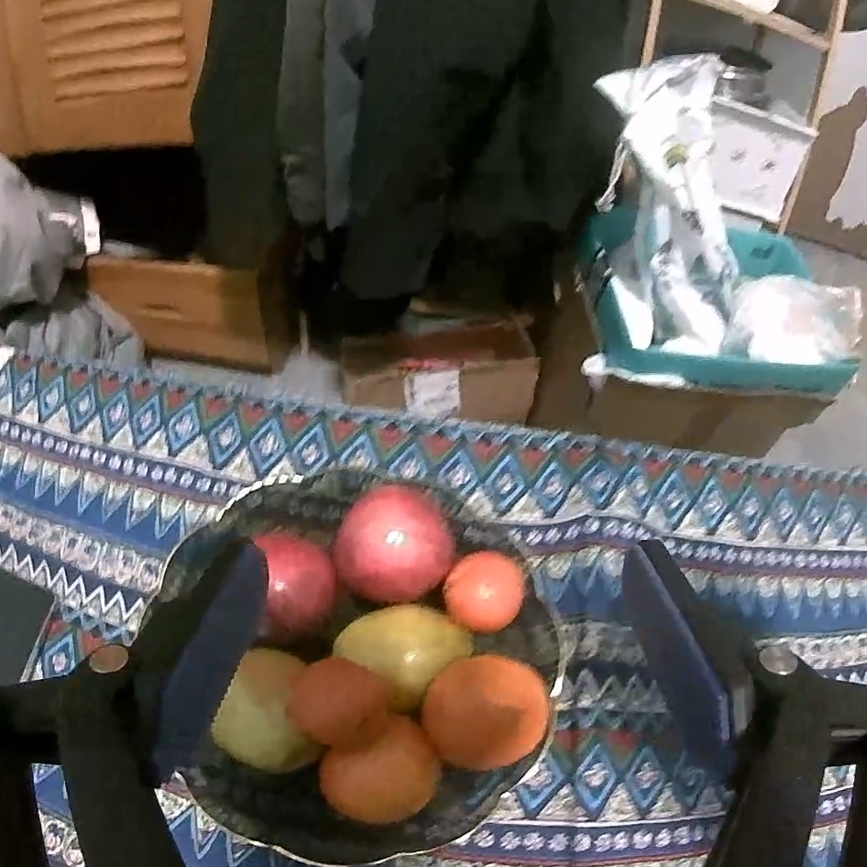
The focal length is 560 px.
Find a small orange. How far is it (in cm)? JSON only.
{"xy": [488, 713], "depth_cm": 23.8}
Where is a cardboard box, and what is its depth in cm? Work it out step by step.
Location: (478, 369)
Opposite edges: (339, 361), (537, 373)
Apparent size = √((537 - 339)² + (373 - 361)²) = 198 px
Physical size ≈ 29.7 cm
Distance = focal length × physical size / apparent size = 560 × 29.7 / 198 = 84.0 cm
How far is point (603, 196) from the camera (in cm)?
54.5
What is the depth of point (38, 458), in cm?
38.7
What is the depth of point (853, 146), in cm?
131.9
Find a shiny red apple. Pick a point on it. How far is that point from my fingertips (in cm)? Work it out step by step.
Where the fingertips would meet: pixel (440, 541), depth ≈ 13.1 cm
Shiny red apple: pixel (391, 543), depth ≈ 30.2 cm
Ahead = object depth - fingertip depth = 30.2 - 13.1 = 17.1 cm
Right of the fingertips ≈ -2.7 cm
Down from the fingertips ≈ 4.7 cm
Distance = √(ahead² + right² + down²) = √(17.1² + (-2.7)² + 4.7²) = 17.9 cm
